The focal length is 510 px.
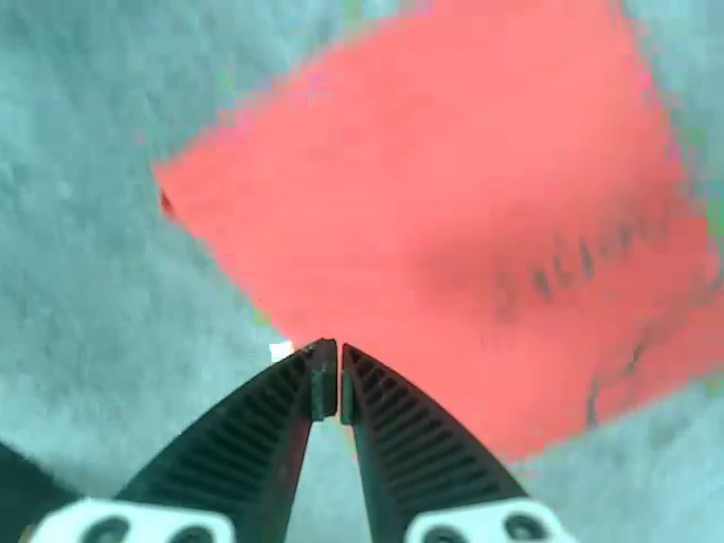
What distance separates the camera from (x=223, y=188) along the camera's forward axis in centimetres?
18.8

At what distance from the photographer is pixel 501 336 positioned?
0.715ft

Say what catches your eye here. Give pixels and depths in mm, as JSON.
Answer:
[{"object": "red shirt", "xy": [453, 216], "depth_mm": 193}]

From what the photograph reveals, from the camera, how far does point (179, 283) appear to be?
0.208 m

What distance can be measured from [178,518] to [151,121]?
0.144 meters

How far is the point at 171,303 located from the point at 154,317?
1.1 centimetres

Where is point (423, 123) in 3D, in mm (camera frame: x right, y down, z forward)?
(23, -49, 176)

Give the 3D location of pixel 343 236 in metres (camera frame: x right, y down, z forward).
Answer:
(-0.005, -0.012, 0.197)

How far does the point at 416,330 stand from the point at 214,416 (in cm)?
13.0

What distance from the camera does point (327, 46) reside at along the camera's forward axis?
0.541 feet

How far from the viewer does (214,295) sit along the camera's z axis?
0.689 ft

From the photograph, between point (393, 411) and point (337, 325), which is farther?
point (337, 325)

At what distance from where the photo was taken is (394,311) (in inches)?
8.39

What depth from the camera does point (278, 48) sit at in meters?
0.165

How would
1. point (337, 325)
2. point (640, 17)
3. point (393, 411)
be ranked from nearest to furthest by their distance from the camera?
1. point (393, 411)
2. point (640, 17)
3. point (337, 325)

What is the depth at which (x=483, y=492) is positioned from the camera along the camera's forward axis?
8.2 centimetres

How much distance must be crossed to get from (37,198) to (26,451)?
5.54 inches
